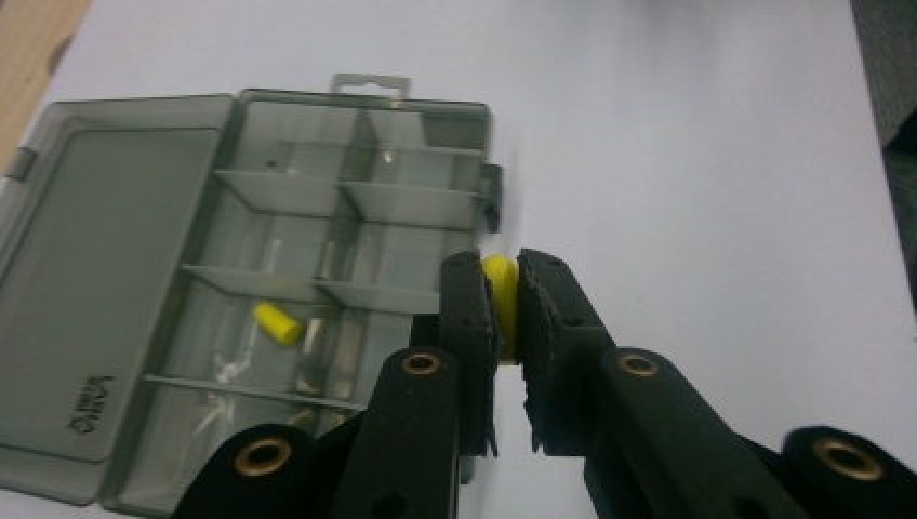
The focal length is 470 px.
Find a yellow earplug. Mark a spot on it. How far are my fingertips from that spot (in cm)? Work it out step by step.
Where the fingertips would meet: pixel (498, 290), depth ~ 11.4 cm
Yellow earplug: pixel (271, 318), depth ~ 23.0 cm
Ahead = object depth - fingertip depth = 23.0 - 11.4 = 11.6 cm
Right of the fingertips ~ -10.2 cm
Down from the fingertips ~ 2.2 cm
Straight-line distance = sqrt(ahead**2 + right**2 + down**2) = sqrt(11.6**2 + (-10.2)**2 + 2.2**2) = 15.6 cm
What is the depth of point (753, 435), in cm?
21.5
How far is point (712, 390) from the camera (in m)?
0.222
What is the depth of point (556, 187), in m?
0.261
